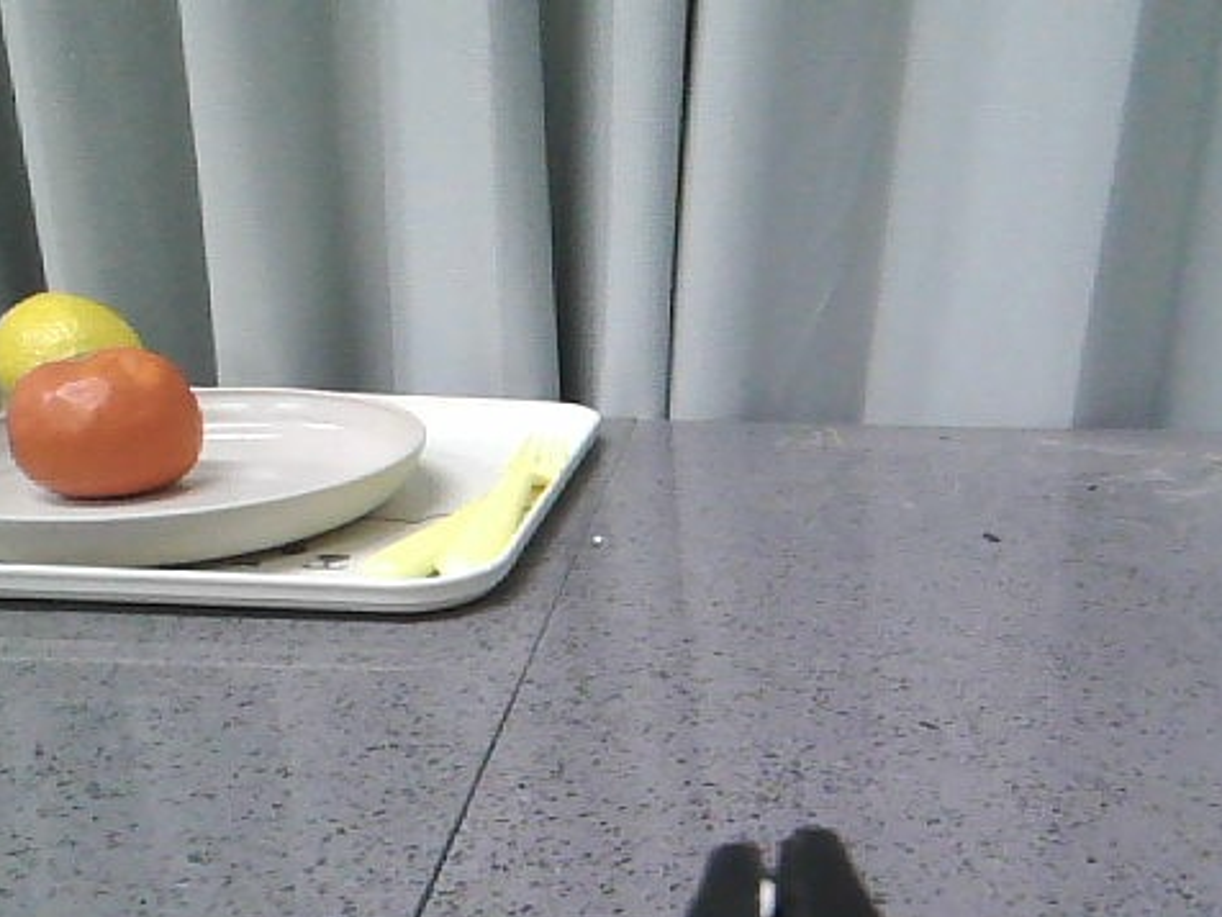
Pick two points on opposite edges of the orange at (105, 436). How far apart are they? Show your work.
True size: about 5.9 cm
Edge pixels: (105, 350), (105, 497)
Apparent size = 497 - 350 = 147 px
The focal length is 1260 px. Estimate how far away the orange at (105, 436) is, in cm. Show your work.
Depth = focal length * true size / apparent size = 1260 * 5.9 / 147 = 50.6 cm
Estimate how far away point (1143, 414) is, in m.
0.734
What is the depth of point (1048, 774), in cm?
34.6
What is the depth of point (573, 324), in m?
0.714
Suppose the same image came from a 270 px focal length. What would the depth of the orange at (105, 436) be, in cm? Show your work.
Depth = focal length * true size / apparent size = 270 * 5.9 / 147 = 10.8 cm
